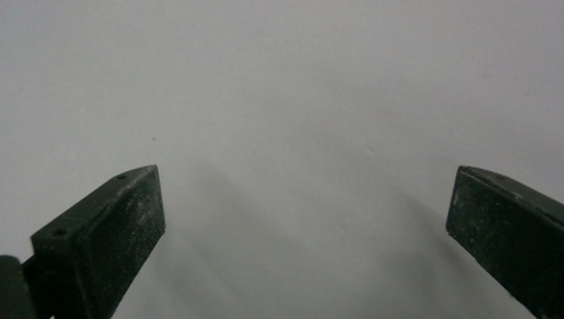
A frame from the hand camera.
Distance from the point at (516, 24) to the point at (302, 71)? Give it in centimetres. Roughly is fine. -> 11 centimeters
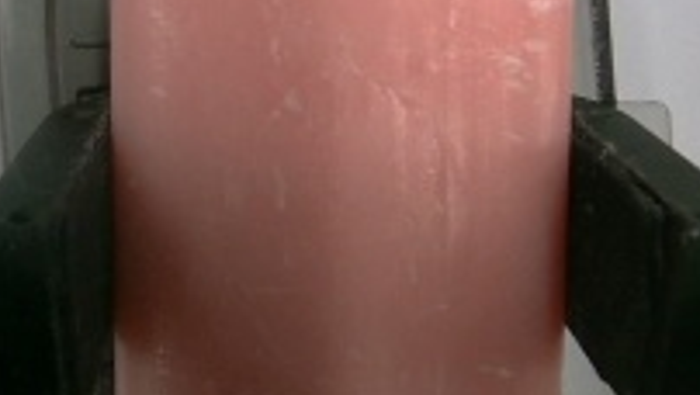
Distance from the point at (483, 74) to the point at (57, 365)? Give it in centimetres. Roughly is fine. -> 5 centimeters
